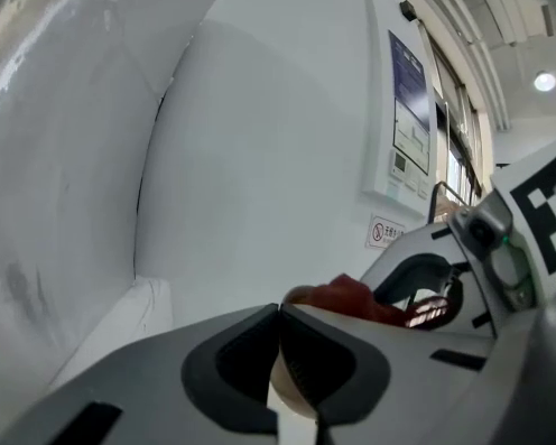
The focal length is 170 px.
Prompt: What depth does the camera see pixel 316,220 at? Tell me briefly.
Response: About 0.453 meters from the camera.

Prompt: Pixel 367,231 or pixel 345,127, which one's closer? Tell me briefly.
Response: It looks like pixel 345,127 is nearer.

Prompt: How much depth separates pixel 280,145 from pixel 340,176? Tell me briefly.
Response: It's 0.081 meters farther away.

Prompt: I'm checking: pixel 225,211 further than 0.16 meters from the camera? Write 1 for yes and 0 for no.
Response: 1

Prompt: Depth estimate for pixel 376,166, please. Tell me briefly.
Response: 0.469 meters, roughly.

